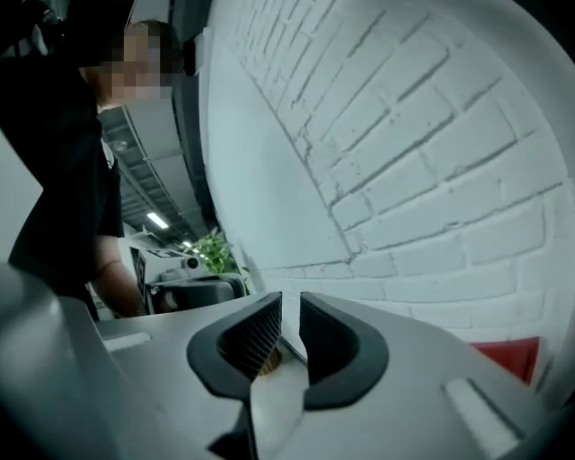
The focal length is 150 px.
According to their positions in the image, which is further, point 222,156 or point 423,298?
point 222,156

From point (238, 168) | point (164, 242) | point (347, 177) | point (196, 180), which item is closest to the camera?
point (347, 177)

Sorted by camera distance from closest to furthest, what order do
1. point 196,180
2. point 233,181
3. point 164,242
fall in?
point 233,181, point 196,180, point 164,242

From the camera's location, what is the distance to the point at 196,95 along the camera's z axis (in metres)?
1.24

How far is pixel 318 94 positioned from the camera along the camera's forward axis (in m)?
0.23

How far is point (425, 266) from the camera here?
0.628 ft

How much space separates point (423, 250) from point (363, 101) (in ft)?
0.84

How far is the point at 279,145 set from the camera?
408 mm

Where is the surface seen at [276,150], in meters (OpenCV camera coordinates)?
(-0.036, -0.242, 0.428)

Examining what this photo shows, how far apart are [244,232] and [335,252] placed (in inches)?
38.23

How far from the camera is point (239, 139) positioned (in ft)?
2.15

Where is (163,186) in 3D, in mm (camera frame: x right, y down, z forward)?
(-2421, -807, 2454)

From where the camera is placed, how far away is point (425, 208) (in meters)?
0.17

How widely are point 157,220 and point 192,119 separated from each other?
11.277 ft

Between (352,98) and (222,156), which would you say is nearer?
(352,98)

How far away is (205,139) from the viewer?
1449 millimetres

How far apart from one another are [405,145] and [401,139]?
10 millimetres

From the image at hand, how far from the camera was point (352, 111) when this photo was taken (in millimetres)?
199

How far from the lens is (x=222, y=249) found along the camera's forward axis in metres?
1.43

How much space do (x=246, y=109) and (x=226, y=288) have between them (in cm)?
65.7

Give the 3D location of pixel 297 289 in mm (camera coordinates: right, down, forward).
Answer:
(45, 279, 690)

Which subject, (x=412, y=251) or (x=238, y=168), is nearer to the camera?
(x=412, y=251)

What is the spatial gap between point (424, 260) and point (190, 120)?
2.49 metres
